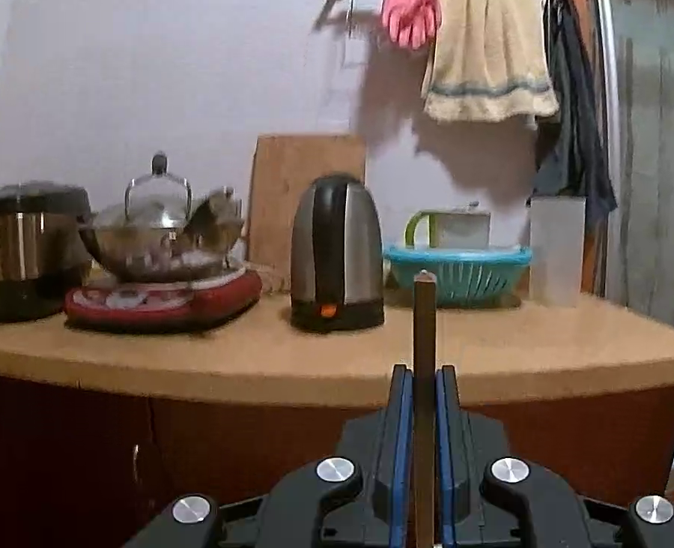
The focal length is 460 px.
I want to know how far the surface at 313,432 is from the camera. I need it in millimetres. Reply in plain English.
Approximately 532 mm.

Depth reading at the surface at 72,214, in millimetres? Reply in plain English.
I'd say 800 mm.

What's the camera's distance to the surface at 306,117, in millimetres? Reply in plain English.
The camera is 1049 mm from the surface at 306,117.

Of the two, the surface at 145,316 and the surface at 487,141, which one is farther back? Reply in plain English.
Farther: the surface at 487,141

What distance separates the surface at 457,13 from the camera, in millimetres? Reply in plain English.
It's about 896 mm away.

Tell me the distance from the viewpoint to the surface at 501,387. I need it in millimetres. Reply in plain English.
493 mm, roughly.

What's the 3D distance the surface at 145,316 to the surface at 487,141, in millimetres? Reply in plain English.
About 834 mm, straight-line.

